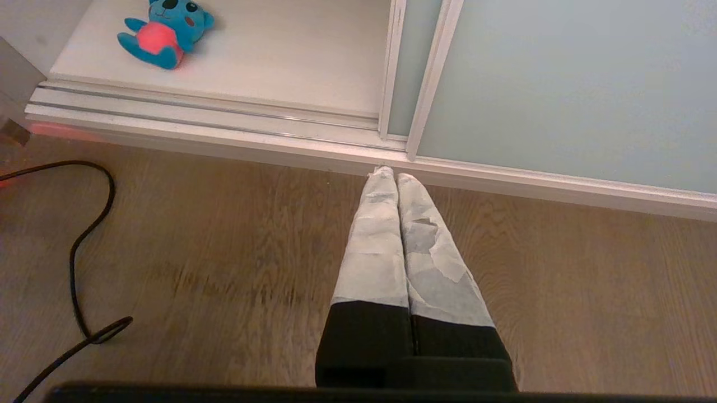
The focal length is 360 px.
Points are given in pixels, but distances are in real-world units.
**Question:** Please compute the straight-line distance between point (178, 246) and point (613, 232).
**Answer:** 924 millimetres

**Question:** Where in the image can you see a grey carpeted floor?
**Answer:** not in the image

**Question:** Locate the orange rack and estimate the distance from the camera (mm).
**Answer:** not in frame

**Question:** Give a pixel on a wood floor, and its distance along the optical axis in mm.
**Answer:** (224, 251), 720 millimetres

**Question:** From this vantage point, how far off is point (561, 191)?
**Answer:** 769 millimetres

